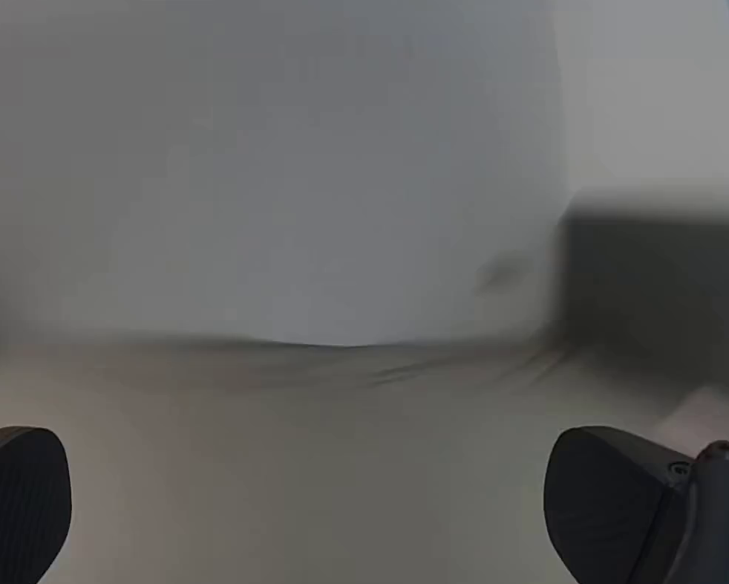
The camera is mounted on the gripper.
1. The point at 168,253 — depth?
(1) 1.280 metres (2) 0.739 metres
(1) 1.280 metres
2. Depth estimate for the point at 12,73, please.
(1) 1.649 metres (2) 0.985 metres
(2) 0.985 metres
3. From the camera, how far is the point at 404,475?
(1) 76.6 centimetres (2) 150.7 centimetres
(1) 76.6 centimetres
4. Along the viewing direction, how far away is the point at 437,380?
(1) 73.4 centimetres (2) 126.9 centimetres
(2) 126.9 centimetres
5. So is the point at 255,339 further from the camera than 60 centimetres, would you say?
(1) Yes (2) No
(1) Yes
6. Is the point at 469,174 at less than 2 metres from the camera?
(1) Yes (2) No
(1) Yes
